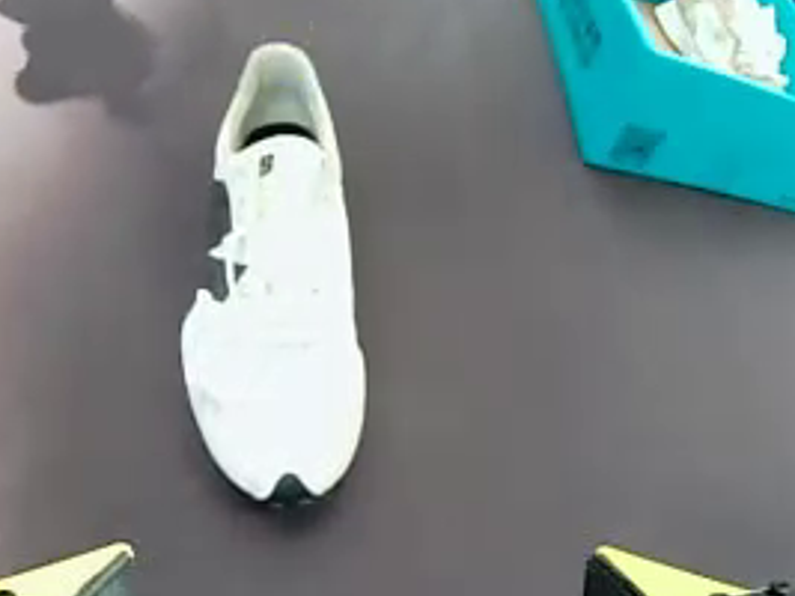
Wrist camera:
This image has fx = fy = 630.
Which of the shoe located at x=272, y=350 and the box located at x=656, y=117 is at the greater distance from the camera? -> The box is the farther one.
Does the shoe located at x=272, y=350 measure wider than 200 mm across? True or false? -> False
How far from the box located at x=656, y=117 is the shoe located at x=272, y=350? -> 384 mm or so.
